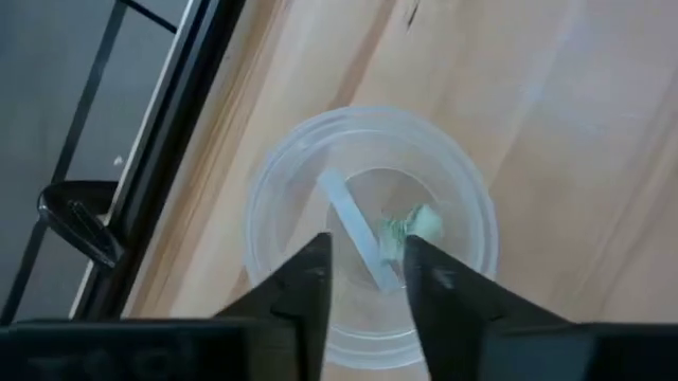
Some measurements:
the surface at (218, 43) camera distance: 22.7 centimetres
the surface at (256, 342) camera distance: 3.8 centimetres
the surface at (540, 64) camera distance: 17.0 centimetres
